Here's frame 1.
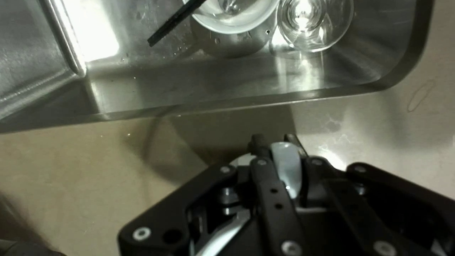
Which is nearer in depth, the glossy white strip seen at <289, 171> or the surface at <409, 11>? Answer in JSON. {"estimate": "glossy white strip seen at <289, 171>"}
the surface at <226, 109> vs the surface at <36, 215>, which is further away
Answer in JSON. {"estimate": "surface at <36, 215>"}
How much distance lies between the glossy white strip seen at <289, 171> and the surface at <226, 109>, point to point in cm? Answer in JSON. {"estimate_cm": 8.7}
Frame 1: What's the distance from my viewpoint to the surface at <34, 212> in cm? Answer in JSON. {"estimate_cm": 27.9}
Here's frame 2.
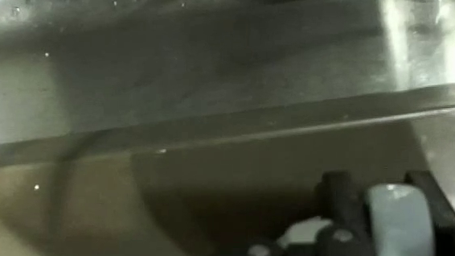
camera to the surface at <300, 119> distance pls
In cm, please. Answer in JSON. {"estimate_cm": 19.0}
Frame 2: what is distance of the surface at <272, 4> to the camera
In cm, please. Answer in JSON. {"estimate_cm": 35.5}
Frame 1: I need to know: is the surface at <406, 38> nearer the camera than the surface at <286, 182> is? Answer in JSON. {"estimate": false}
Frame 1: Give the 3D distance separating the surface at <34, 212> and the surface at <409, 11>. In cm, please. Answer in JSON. {"estimate_cm": 39.1}
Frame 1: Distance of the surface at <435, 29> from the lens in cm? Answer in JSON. {"estimate_cm": 16.8}
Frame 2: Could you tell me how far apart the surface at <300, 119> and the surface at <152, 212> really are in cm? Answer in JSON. {"estimate_cm": 6.1}
